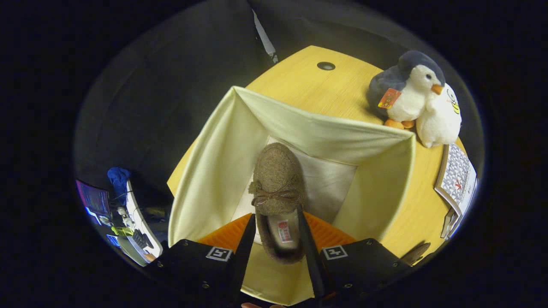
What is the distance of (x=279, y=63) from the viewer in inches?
14.71

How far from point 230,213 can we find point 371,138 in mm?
265

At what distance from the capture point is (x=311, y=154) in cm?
25.0

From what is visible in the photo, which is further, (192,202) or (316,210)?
(316,210)

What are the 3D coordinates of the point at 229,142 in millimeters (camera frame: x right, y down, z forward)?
(-64, -25, 173)

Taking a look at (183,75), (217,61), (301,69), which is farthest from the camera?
(217,61)

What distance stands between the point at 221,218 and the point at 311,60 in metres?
0.579

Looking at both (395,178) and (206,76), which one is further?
(206,76)

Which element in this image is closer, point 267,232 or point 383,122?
point 267,232

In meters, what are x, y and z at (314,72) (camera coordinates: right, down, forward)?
(0.107, -0.306, 0.339)

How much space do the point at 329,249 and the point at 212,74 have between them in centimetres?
78.6

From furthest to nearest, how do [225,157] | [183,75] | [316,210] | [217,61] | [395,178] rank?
1. [217,61]
2. [183,75]
3. [316,210]
4. [225,157]
5. [395,178]

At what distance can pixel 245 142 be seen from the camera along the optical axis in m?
0.210

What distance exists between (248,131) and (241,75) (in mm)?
663

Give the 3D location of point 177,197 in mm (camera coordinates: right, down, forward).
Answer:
(-113, 48, 120)

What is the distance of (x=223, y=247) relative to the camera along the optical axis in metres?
0.073

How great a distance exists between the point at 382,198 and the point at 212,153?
0.193 m

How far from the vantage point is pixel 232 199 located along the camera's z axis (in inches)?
9.20

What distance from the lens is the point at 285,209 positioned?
160 mm

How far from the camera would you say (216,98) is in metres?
0.647

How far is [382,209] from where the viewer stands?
9.8 cm

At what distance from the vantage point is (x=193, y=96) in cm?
53.4

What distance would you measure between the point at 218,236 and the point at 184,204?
78 millimetres
